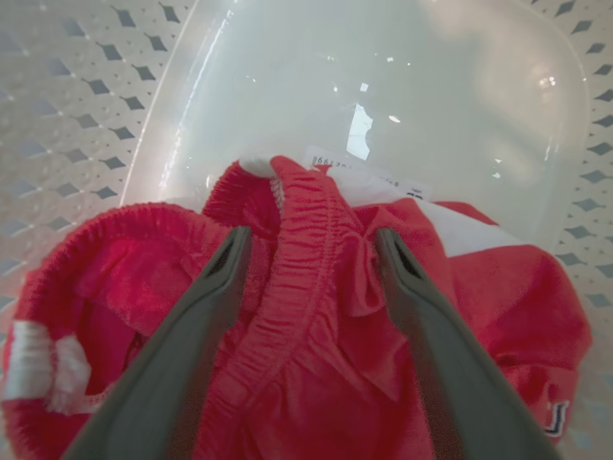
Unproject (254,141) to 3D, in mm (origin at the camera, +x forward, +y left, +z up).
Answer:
(147, 25, 42)

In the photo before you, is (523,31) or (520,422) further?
(523,31)

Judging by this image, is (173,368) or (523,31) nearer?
(173,368)

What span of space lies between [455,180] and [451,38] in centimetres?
6.7

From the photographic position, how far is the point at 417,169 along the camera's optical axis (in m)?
0.153

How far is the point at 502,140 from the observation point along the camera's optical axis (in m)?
0.152

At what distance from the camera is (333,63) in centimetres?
14.5

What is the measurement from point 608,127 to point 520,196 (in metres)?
0.047

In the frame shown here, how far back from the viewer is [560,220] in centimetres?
15.4

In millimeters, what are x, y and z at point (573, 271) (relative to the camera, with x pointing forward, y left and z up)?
(145, -127, -20)

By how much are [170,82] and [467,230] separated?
143 millimetres

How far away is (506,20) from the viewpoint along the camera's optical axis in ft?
0.442

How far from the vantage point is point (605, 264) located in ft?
0.437

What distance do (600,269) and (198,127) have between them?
19.0 cm

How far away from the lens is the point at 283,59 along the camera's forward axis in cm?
14.3

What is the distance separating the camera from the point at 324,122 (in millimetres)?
148

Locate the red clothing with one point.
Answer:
(305, 332)
